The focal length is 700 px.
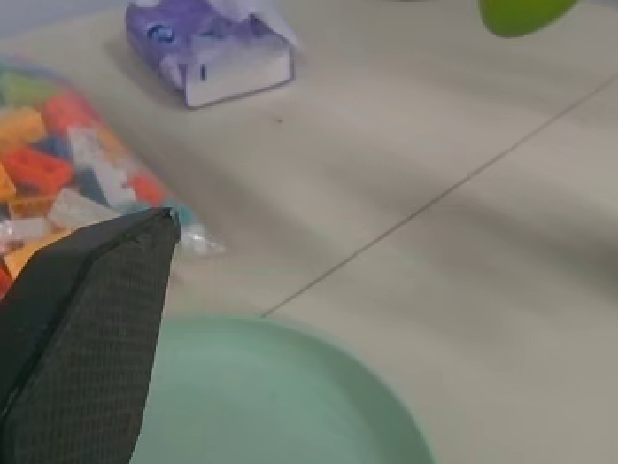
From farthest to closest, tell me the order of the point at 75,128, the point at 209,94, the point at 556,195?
the point at 209,94 > the point at 556,195 > the point at 75,128

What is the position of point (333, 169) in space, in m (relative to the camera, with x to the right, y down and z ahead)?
(0.017, -0.043, 0.464)

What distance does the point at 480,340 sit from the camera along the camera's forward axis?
0.35 meters

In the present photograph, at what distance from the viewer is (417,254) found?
0.40 metres

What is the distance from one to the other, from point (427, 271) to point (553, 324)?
72 mm

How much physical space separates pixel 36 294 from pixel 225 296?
301 millimetres

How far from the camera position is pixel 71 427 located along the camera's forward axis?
7.0 centimetres

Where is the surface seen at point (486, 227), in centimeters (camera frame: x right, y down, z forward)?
(10.8, -0.3, 41.9)

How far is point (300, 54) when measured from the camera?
594 millimetres

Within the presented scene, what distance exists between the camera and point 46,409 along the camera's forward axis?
65mm

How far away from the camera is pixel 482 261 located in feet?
1.30

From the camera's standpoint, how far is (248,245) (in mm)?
402

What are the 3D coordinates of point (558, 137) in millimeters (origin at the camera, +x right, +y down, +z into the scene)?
(184, -70, 501)

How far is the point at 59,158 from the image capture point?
1.168ft

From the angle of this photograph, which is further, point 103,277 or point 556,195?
point 556,195

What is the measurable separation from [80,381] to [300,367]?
258mm

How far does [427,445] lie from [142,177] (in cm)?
19.6

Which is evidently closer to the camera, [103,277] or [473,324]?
[103,277]

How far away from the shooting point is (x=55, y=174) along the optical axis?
1.121 ft

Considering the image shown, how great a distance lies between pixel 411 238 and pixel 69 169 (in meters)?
0.19

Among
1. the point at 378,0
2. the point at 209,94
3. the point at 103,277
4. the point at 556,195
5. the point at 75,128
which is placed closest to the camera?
the point at 103,277

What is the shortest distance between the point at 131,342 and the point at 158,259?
13mm

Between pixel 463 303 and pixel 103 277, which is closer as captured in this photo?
pixel 103 277
